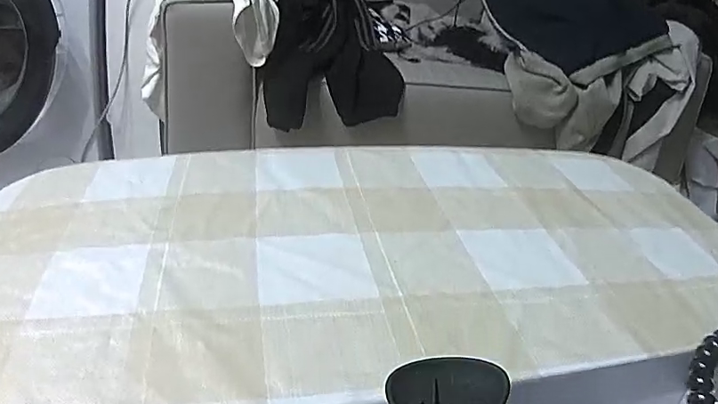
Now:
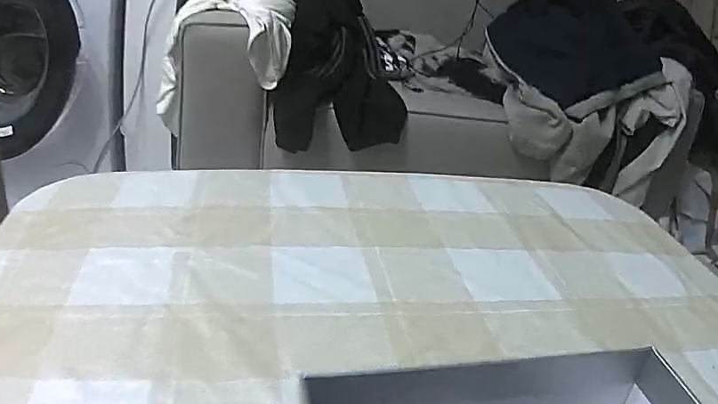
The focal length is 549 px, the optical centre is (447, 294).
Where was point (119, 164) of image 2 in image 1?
[106, 155]
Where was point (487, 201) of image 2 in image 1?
[497, 174]
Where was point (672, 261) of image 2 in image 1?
[701, 235]
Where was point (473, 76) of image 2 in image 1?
[472, 45]
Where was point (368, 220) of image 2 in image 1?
[366, 201]
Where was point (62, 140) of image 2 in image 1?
[46, 133]
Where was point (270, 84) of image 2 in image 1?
[259, 60]
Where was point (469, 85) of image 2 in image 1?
[468, 54]
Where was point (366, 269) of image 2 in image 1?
[365, 258]
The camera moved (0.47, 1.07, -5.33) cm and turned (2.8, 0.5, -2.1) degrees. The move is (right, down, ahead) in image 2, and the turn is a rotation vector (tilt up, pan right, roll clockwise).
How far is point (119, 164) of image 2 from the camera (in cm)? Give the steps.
In image 1: (106, 155)
Lens distortion: too large to triangulate
Estimated depth ≈ 118.2 cm
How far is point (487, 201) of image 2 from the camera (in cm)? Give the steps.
In image 1: (497, 174)
Lens distortion: small
Without the rotation = (497, 174) rotated by (-2.8, -0.5, 2.1) degrees = (496, 204)
Disparity in x = 496 - 487 = 9 px, too small to triangulate
Estimated depth ≈ 56.1 cm
